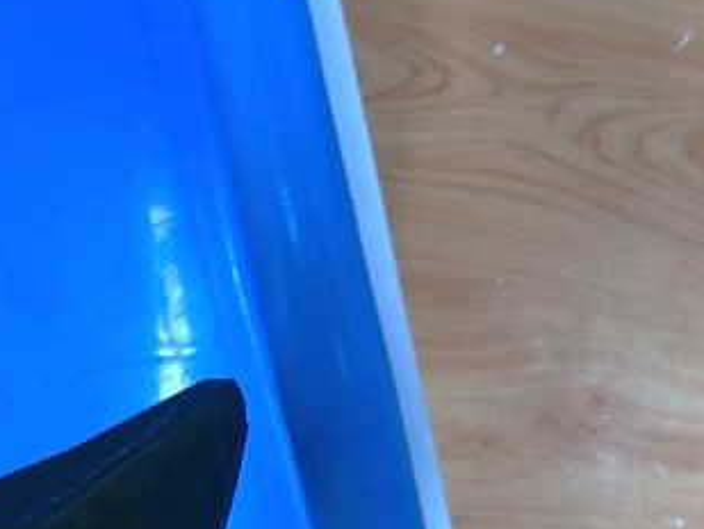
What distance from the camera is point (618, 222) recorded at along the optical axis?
11.93 inches

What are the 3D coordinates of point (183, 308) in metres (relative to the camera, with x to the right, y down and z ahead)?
(-0.049, 0.013, 0.276)

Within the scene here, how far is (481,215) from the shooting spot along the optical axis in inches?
11.99

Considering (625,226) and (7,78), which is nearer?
(7,78)

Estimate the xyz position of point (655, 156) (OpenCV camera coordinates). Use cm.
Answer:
(10.5, -3.8, 30.0)

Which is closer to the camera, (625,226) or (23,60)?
(23,60)

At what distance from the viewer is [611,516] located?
0.314 m

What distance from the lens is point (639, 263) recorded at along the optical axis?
0.998 ft

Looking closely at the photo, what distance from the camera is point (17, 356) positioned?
0.277 metres

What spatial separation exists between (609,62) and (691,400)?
0.124m

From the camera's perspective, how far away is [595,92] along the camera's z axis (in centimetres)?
29.9

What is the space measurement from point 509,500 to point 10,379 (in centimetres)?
16.8

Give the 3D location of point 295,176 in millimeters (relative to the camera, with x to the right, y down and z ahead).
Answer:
(-10, -16, 173)

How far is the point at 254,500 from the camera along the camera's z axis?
277 mm

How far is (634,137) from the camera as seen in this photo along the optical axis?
30.0 centimetres

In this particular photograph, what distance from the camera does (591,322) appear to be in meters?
0.307

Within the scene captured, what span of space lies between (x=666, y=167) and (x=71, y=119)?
19.0cm

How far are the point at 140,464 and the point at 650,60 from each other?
0.795 ft

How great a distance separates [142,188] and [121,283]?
2.9 centimetres

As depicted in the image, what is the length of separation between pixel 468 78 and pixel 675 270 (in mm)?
99
